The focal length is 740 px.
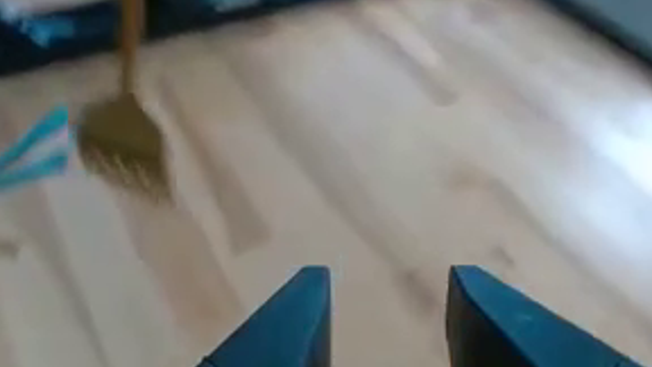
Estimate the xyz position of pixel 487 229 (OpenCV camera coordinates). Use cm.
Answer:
(11.6, 3.3, 52.3)

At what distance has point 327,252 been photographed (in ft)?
1.654

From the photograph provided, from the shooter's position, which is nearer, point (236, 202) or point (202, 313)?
point (202, 313)

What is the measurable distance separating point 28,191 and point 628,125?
48.6 cm

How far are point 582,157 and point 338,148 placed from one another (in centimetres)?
19.7

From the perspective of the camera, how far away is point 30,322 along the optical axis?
1.482 feet

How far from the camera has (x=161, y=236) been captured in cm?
51.0

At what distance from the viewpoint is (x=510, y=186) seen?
0.558 metres

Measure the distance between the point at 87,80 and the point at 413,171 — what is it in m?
0.302

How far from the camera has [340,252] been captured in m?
0.504

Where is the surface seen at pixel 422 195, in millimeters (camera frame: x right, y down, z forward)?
(72, 9, 549)

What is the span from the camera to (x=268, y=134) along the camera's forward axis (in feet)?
1.969

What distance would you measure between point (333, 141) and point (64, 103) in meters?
0.234

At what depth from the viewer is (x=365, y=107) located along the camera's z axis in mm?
634

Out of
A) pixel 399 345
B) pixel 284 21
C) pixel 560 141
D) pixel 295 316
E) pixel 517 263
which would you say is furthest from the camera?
pixel 284 21

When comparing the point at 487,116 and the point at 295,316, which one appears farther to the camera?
the point at 487,116

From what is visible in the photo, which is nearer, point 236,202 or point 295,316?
point 295,316

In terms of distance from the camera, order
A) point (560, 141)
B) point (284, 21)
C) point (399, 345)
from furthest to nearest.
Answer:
point (284, 21), point (560, 141), point (399, 345)

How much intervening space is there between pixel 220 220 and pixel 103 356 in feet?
0.427

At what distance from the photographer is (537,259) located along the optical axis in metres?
0.503

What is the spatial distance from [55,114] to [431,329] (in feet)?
1.190

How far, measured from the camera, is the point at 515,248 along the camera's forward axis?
0.510 m

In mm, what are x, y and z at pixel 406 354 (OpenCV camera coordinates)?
(48, 103, 442)
